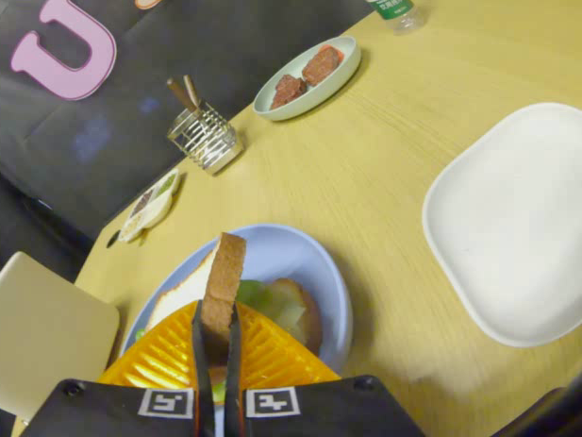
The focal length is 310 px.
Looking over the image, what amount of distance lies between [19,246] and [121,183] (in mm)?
410

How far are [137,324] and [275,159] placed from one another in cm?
27.2

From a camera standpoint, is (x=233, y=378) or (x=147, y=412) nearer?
(x=147, y=412)

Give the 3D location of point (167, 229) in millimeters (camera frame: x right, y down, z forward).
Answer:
(-191, 23, 456)

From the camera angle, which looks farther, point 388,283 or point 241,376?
point 388,283

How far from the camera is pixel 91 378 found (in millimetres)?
238

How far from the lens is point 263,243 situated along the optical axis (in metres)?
0.251

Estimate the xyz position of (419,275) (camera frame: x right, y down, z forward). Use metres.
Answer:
(0.077, 0.039, 0.169)

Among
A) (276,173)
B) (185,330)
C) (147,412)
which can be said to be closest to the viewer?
(147,412)

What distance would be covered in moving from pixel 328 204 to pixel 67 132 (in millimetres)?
828

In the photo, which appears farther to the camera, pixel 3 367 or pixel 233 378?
pixel 3 367

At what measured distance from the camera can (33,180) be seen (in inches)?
28.75

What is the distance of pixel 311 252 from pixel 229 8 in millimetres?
690

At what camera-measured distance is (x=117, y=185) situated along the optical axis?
825 mm

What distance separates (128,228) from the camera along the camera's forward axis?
0.548 metres

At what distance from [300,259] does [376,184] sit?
0.297 feet

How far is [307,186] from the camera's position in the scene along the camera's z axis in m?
0.300

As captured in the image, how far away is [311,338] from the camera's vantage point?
160 millimetres

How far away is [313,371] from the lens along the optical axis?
97 millimetres

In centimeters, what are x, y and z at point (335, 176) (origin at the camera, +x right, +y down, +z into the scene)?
(4.2, -4.3, 28.3)

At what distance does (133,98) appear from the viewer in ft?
2.201

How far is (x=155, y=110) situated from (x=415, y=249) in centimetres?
75.8

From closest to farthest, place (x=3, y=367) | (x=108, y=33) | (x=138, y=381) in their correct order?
1. (x=138, y=381)
2. (x=3, y=367)
3. (x=108, y=33)
